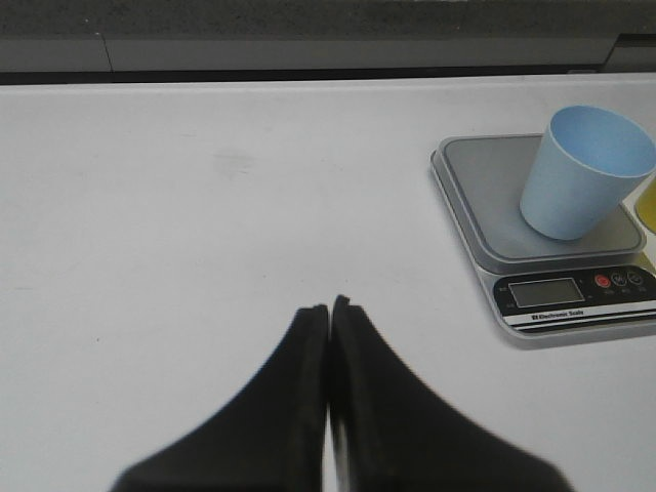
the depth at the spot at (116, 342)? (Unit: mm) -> 353 mm
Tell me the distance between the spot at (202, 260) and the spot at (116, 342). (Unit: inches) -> 3.4 in
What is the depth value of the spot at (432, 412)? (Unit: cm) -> 7.4 cm
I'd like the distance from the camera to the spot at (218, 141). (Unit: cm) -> 50.0 cm
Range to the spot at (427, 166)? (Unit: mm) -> 502 mm
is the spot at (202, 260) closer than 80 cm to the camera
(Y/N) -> Y
